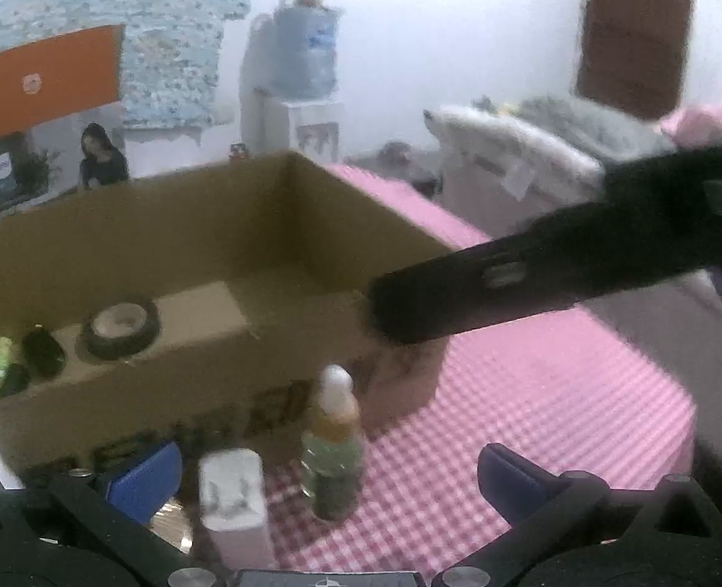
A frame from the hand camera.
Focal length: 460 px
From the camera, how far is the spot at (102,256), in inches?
It's 12.7 inches away.
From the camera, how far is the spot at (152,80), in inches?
It's 58.0 inches away.
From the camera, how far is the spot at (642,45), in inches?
It's 84.2 inches away.
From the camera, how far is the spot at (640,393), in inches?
It's 12.2 inches away.
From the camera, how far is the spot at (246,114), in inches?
It's 69.1 inches away.
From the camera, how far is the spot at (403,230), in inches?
It's 10.6 inches away.
